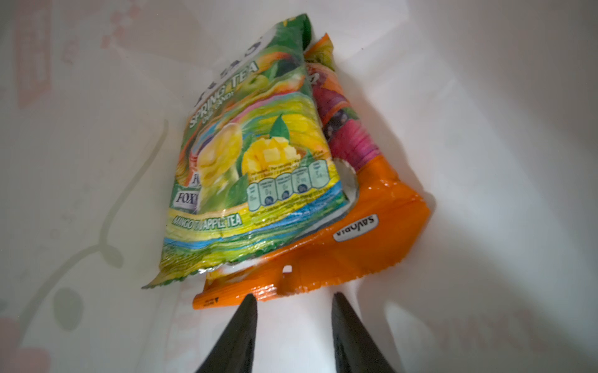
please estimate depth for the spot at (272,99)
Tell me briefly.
Depth: 0.13 metres.
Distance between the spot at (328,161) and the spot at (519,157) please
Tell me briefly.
Around 0.11 metres.
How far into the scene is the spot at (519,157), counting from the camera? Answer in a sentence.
I'd say 0.12 metres.
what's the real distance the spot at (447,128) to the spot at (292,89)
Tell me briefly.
~0.10 metres
